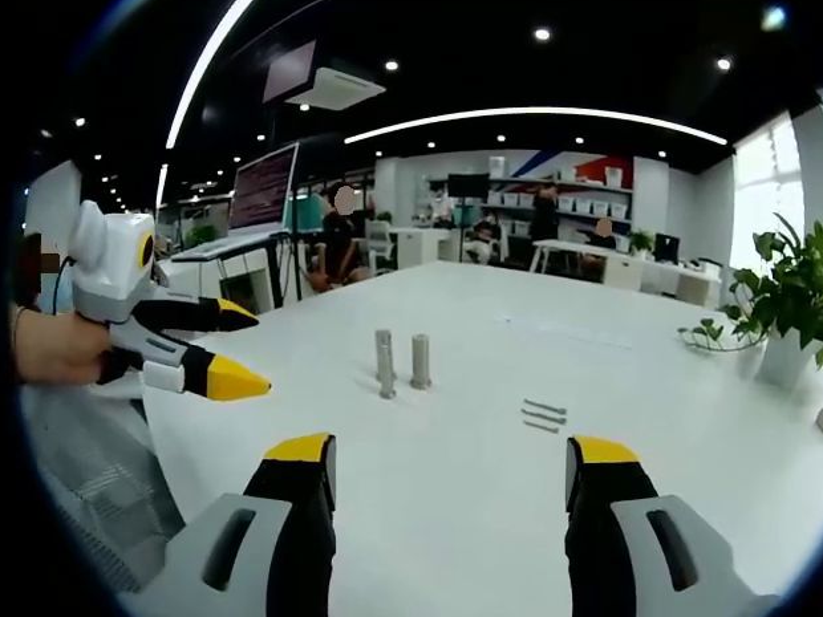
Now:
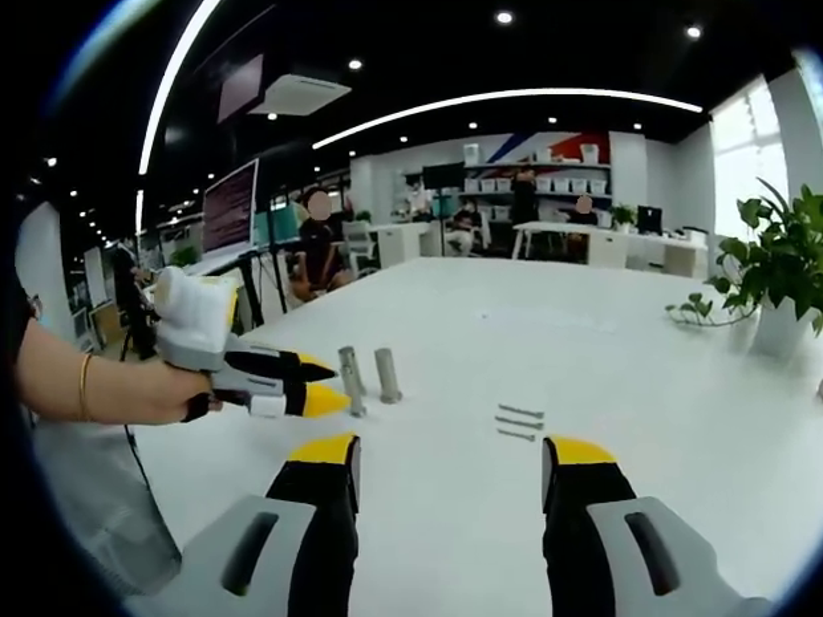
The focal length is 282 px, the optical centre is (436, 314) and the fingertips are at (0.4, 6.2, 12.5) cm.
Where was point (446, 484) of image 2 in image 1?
[476, 467]
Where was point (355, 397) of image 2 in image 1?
[387, 379]
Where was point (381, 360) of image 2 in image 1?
[418, 345]
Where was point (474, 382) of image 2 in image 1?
[500, 378]
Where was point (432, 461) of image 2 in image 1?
[461, 444]
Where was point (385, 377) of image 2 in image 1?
[419, 363]
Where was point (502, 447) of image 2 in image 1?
[527, 438]
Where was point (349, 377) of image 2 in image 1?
[386, 359]
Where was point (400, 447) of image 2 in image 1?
[430, 430]
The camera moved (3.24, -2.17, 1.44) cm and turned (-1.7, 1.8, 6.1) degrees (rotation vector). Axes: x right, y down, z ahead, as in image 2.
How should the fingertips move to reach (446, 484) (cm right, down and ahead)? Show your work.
In image 1: (476, 467)
Lens distortion: too large to triangulate
Estimated depth ≈ 20.6 cm
Right of the camera ≈ 0.8 cm
Down from the camera ≈ 14.3 cm
Offset = (right, down, depth) - fingertips = (0.8, 14.3, 20.6) - (0.4, 6.2, 12.5) = (0.4, 8.1, 8.1) cm
Between the fingers? no
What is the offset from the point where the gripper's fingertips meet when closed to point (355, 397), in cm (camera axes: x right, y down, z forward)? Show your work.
In image 1: (387, 379)
Lens distortion: too large to triangulate
Estimated depth ≈ 31.3 cm
Right of the camera ≈ -9.7 cm
Down from the camera ≈ 9.8 cm
Offset = (right, down, depth) - fingertips = (-9.7, 9.8, 31.3) - (0.4, 6.2, 12.5) = (-10.1, 3.6, 18.8) cm
Between the fingers? no
